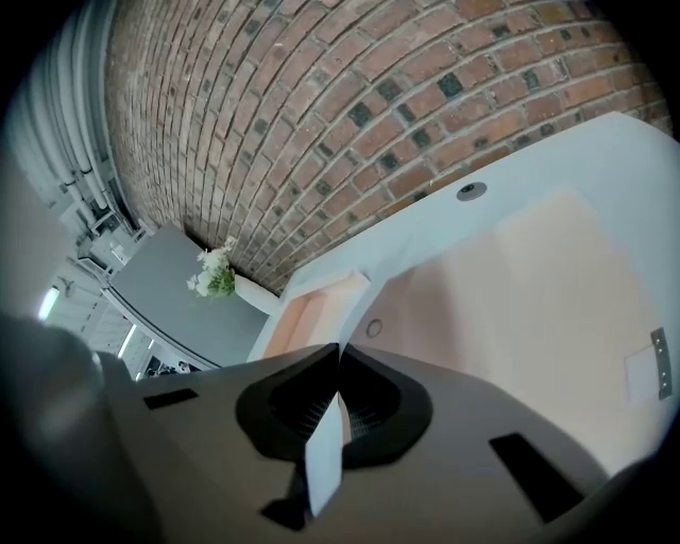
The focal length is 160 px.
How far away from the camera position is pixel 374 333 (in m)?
0.21

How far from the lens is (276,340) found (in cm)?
31.2

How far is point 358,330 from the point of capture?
23.6 centimetres

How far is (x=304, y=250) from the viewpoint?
0.64m

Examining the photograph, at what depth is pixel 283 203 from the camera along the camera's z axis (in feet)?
1.60

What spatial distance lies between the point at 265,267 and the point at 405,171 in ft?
2.61

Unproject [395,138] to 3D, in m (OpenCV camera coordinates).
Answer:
(0.116, -0.271, 0.277)

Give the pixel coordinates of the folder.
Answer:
(510, 309)

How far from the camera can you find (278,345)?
31.1 centimetres

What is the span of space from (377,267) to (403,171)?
0.23 metres

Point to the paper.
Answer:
(324, 452)

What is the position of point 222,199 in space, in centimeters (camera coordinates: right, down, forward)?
(-47.8, -27.4, 53.7)

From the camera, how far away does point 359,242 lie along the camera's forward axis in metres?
0.44

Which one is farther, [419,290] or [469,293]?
[419,290]

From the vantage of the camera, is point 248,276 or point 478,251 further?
point 248,276

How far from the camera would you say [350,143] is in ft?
1.02

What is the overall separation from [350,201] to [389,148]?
0.558 feet

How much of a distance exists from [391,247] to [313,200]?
27.3cm

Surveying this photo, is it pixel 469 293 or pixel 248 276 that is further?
pixel 248 276
